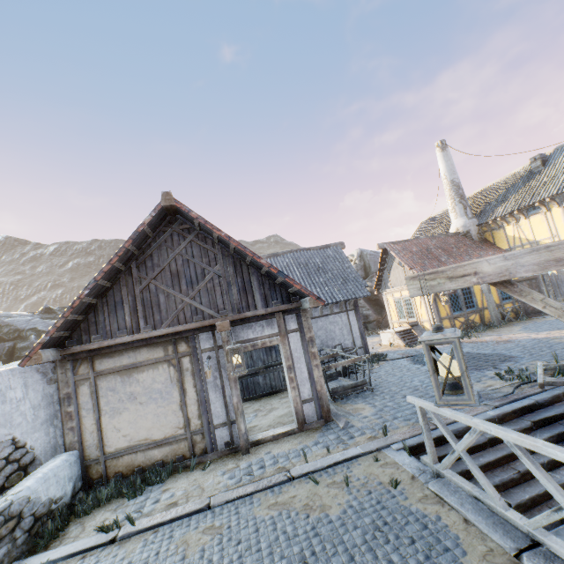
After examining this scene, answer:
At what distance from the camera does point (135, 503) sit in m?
5.29

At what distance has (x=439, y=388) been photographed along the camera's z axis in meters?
2.16

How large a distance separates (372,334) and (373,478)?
58.7 ft

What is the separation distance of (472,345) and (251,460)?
10.5 m

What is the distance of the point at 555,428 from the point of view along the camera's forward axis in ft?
18.1

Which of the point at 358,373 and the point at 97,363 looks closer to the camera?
the point at 97,363

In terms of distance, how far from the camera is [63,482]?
5.41 meters

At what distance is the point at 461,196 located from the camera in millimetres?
18266

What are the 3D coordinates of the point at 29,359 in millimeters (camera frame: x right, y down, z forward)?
(-4721, 1442, 5273)

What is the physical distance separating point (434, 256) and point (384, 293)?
3.68m

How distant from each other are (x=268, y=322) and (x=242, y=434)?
2.63 metres

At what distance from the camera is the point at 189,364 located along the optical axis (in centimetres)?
667

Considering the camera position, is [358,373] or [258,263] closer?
[258,263]

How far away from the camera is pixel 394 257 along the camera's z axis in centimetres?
1684

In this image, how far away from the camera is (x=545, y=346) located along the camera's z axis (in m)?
9.70

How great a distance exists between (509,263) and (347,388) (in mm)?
7488

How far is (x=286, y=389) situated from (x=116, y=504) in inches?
253

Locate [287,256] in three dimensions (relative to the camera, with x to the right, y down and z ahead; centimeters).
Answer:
(30, -135, 1468)

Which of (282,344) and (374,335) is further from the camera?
(374,335)

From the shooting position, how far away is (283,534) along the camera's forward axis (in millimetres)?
3812

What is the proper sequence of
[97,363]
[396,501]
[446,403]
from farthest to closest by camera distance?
1. [97,363]
2. [396,501]
3. [446,403]

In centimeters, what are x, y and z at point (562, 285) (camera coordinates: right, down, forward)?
(1910, 21, 1919)

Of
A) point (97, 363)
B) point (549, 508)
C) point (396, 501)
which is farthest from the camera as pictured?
point (97, 363)
